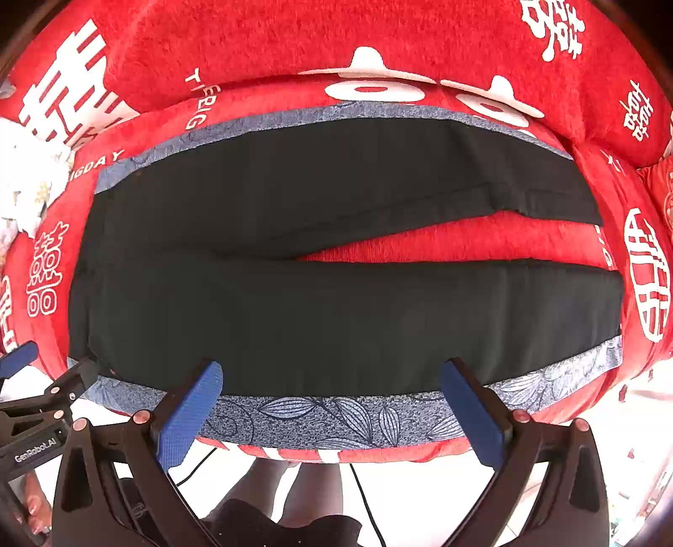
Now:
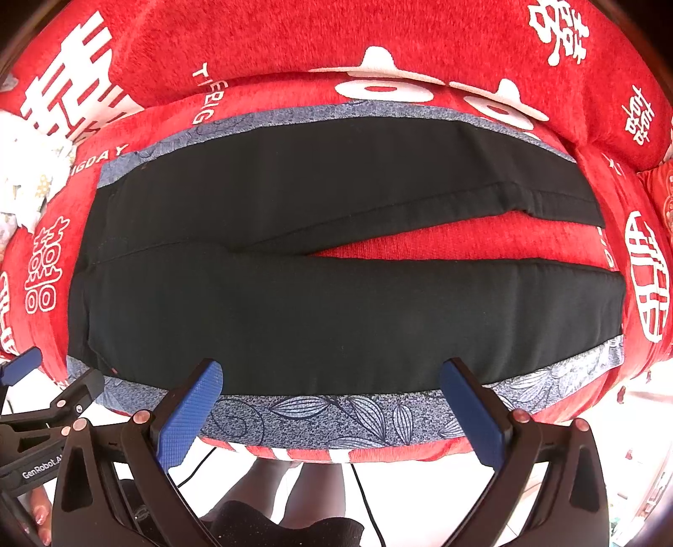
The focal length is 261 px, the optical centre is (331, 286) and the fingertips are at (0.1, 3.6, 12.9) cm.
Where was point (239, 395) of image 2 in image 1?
[229, 396]
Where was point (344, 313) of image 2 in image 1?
[329, 317]
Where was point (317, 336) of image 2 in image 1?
[302, 340]
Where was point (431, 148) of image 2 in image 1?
[420, 150]
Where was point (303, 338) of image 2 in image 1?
[289, 342]
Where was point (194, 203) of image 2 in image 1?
[186, 209]
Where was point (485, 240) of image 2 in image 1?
[474, 241]
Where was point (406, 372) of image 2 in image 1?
[392, 374]
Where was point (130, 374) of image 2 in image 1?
[129, 375]
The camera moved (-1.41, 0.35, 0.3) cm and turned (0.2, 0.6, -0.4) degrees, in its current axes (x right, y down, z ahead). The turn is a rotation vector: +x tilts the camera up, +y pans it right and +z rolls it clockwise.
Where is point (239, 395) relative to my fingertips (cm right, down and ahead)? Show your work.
In image 1: (229, 396)
Lens distortion: too large to triangulate
Depth by eye ≈ 20.3 cm
Right of the camera ≈ -8.1 cm
Down from the camera ≈ 9.5 cm
From the fingertips = (right, down, depth) - fingertips = (-8.1, 9.5, 20.3) - (0.1, 3.6, 12.9) = (-8.2, 5.9, 7.4) cm
Is that point where the fingertips would close? no
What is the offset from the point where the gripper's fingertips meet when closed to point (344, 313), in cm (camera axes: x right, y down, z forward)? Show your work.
In image 1: (329, 317)
Lens distortion: small
Without the rotation = (329, 317) rotated by (-0.2, -0.6, 0.4) degrees = (326, 318)
Shift in x = 326 - 344 = -18 px
Pixels from centre = 326 - 331 = -5 px
Depth = (focal length * move right - pixels from centre * move ahead) / shift = (261 * (-1.41) - (-5) * 0.3) / (-18) = (-368.01 - (-1.5)) / (-18) = -366.51 / (-18) = 20.4 cm
Right of the camera = (x - centre x) * depth / focal length = (344 - 331) * 20.4 / 261 = 1.0 cm
Down from the camera = (y - centre y) * depth / focal length = (313 - 286) * 20.4 / 261 = 2.1 cm
From the fingertips = (right, down, depth) - fingertips = (1.0, 2.1, 20.4) - (0.1, 3.6, 12.9) = (0.9, -1.5, 7.5) cm
Is that point where the fingertips would close? no
